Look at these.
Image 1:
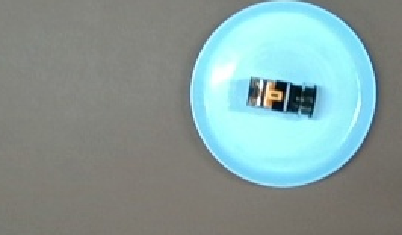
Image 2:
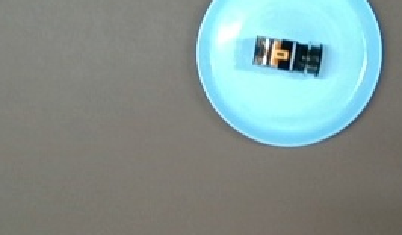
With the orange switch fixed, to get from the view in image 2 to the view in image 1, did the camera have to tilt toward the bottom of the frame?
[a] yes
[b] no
b
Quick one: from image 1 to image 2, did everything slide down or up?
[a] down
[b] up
b
